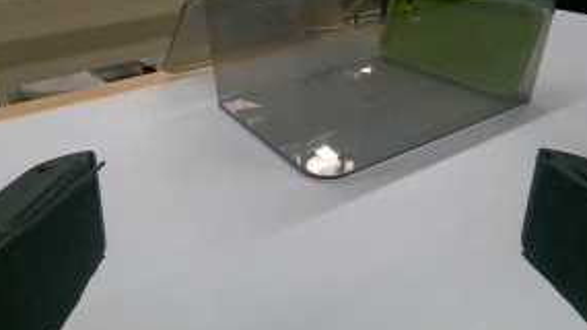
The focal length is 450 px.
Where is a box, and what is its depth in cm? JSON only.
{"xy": [322, 104], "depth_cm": 25.7}
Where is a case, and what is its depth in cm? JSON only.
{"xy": [460, 38], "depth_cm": 28.8}
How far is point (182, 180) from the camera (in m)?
0.295
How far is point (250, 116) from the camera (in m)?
0.337
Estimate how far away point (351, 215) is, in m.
0.254
